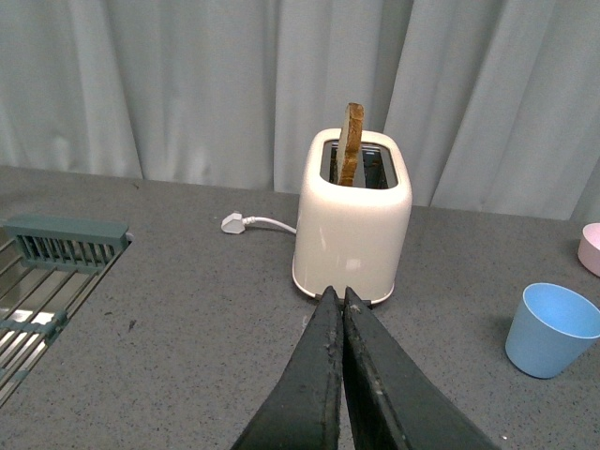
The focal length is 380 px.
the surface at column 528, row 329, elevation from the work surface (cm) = 6
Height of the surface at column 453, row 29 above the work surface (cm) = 31
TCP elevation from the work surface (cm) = 28
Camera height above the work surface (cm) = 35
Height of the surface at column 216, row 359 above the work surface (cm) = 0
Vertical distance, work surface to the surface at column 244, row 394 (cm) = 0
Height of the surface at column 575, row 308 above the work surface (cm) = 7
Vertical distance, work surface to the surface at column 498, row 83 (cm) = 24
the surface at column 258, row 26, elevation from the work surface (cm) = 29
